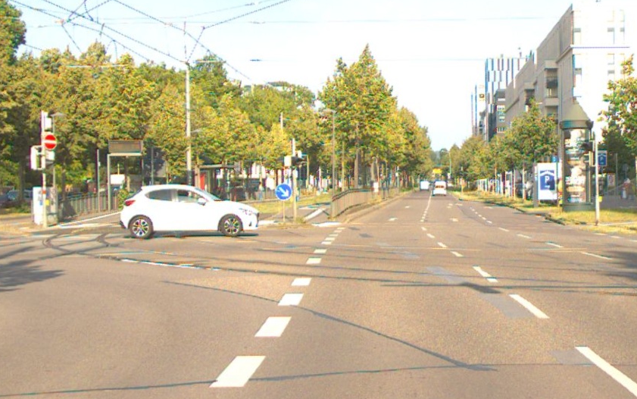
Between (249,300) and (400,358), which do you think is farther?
(249,300)

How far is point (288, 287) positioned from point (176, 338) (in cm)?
588

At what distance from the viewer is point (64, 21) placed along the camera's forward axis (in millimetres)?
33504

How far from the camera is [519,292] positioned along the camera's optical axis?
16.3 m

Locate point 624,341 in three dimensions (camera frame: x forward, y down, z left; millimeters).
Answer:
(11347, 1287, -2887)

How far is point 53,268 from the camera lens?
23.6 meters

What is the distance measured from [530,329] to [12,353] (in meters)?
4.95

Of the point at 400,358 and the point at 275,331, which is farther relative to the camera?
the point at 275,331

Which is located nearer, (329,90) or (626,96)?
(626,96)

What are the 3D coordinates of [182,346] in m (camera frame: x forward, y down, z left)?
(11.54, 1.29, 1.24)

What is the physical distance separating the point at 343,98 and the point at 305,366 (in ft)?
181

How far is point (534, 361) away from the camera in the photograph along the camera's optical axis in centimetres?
1026

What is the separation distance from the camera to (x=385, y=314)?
14.0m

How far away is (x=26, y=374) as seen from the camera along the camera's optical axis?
1003 cm

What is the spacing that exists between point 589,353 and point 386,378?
212cm

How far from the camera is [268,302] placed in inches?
612

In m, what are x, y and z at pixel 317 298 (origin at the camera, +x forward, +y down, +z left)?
(16.00, 1.22, 0.00)

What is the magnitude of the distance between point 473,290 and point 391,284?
5.46ft

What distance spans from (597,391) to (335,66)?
5810 cm

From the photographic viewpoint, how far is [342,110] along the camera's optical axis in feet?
214

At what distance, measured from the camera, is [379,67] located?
249 feet

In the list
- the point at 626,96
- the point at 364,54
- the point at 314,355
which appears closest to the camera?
the point at 314,355

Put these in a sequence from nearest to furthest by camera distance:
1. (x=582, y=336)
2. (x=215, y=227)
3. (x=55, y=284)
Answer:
(x=582, y=336) < (x=55, y=284) < (x=215, y=227)
